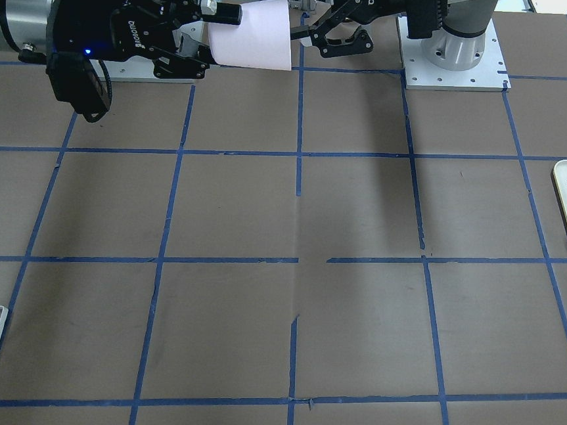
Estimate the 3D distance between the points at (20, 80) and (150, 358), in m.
0.722
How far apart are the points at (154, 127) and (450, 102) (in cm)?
66.3
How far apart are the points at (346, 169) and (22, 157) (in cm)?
66.4
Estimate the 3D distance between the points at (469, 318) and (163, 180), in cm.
64.5
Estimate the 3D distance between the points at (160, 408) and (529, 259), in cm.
69.4
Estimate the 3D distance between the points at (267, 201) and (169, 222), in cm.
19.2
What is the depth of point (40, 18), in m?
0.444
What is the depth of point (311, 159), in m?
0.959
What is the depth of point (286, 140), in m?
0.989
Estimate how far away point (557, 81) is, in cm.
110.4
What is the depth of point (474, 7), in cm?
96.1
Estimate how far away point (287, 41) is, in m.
0.478
